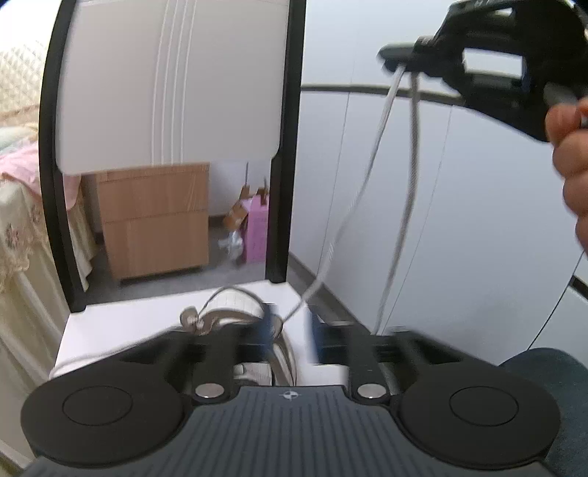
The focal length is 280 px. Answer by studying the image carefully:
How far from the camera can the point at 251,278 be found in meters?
1.128

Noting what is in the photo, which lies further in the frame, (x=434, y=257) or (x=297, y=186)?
(x=297, y=186)

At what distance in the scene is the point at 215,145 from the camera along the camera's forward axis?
0.984 feet

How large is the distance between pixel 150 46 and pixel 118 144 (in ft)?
0.390

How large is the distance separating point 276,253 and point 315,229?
0.610 meters

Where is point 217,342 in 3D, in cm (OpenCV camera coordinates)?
(-2.4, 3.2, 8.5)

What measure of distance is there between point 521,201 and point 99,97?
65.9 centimetres

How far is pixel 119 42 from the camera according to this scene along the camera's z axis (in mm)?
198

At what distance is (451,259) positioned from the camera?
52.8 cm

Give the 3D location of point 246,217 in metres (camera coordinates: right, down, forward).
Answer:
(-0.173, -0.117, 1.121)

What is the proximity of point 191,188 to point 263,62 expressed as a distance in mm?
698

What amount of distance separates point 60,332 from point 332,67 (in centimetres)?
109.8

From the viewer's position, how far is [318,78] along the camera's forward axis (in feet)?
2.700

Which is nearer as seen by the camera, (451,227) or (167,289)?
(451,227)

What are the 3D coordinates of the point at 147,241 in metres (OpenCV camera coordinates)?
(-0.508, -0.015, 0.900)

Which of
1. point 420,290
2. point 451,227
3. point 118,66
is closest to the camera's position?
point 118,66

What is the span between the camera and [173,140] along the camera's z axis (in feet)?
0.903

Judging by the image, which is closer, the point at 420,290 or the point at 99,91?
the point at 99,91

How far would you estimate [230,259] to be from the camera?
1104 millimetres

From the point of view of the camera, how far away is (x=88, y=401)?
0.144ft

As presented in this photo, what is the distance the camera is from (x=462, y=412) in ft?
0.147

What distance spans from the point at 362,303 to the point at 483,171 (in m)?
0.532

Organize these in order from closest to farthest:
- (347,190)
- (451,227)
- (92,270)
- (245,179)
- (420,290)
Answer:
1. (451,227)
2. (420,290)
3. (347,190)
4. (92,270)
5. (245,179)
